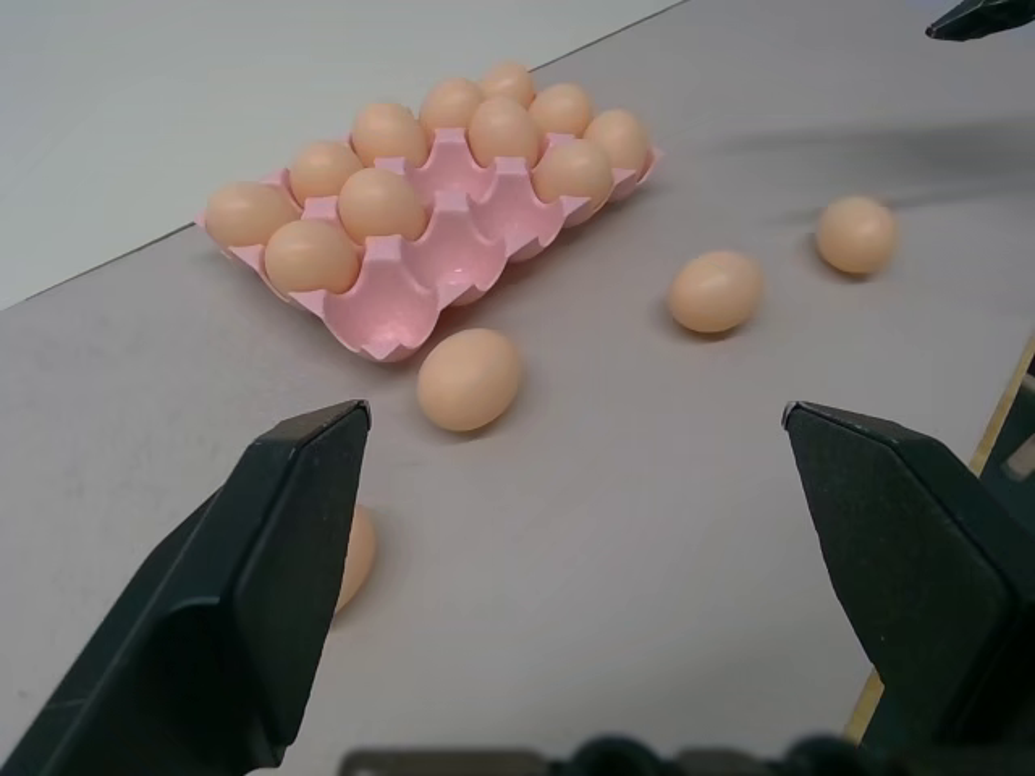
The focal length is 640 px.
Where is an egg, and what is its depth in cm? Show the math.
Pixel: (469, 379)
Edge pixels: (418, 380), (521, 380)
Size in pixels = 521 − 418 = 103 px
True size ≈ 4.2 cm
Depth = focal length × true size / size in pixels = 640 × 4.2 / 103 = 26.1 cm
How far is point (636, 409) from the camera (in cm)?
27.4
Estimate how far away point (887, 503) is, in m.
0.077
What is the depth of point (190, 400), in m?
0.266
